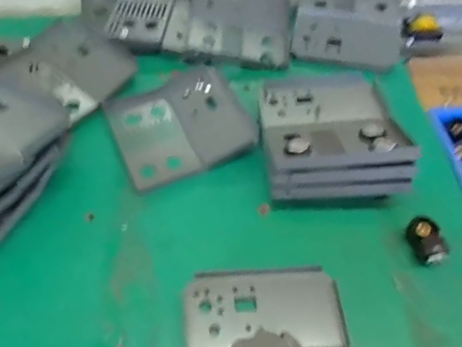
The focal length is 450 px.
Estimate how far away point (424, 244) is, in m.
0.48
